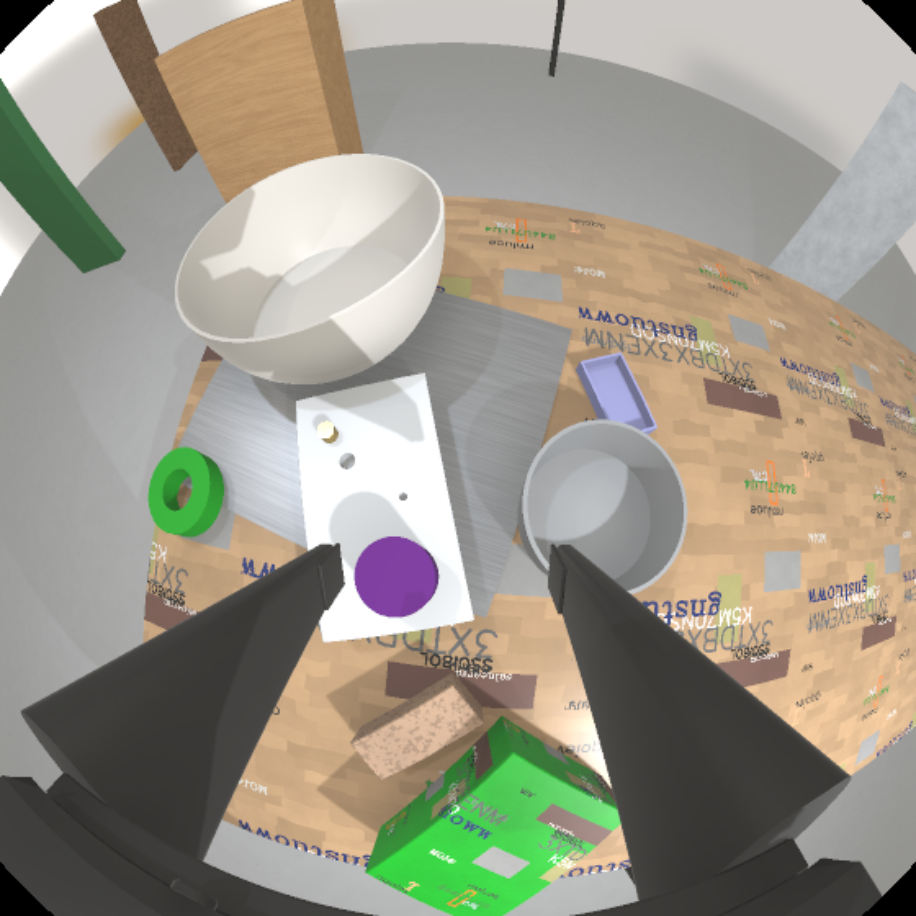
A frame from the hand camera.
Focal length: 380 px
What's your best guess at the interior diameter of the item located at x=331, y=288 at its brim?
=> roughly 7 inches
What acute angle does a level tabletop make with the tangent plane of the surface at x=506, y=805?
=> roughly 0 deg
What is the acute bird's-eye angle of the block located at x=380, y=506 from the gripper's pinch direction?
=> roughly 79 deg
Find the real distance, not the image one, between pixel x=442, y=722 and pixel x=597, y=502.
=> roughly 7 inches
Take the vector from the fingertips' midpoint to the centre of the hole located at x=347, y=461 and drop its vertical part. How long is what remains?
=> roughly 3 inches
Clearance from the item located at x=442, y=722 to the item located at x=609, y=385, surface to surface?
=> roughly 7 inches
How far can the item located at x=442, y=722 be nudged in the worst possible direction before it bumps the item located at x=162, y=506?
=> roughly 7 inches
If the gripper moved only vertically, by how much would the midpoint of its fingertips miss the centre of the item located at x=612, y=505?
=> roughly 4 inches
